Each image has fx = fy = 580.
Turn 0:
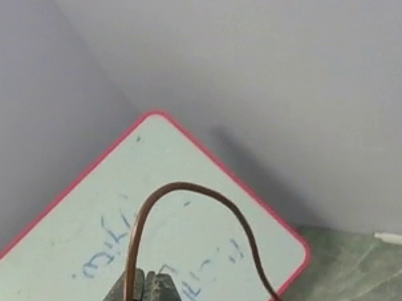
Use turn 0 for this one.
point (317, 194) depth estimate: 812 mm
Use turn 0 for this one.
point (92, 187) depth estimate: 767 mm
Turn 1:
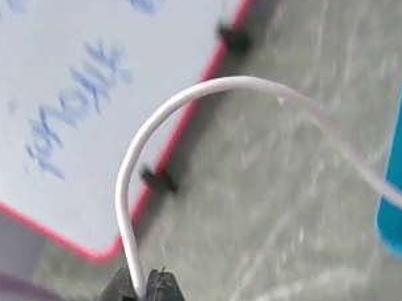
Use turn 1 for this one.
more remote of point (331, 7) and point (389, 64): point (331, 7)
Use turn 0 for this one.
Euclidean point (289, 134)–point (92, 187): 270 mm
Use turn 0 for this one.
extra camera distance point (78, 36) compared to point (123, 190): 132 mm
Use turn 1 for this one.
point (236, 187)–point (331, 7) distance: 172 mm
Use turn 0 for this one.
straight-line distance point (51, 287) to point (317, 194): 385 mm
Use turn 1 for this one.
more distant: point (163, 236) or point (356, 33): point (163, 236)
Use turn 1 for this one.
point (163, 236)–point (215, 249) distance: 79 mm
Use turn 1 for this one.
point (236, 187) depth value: 510 mm
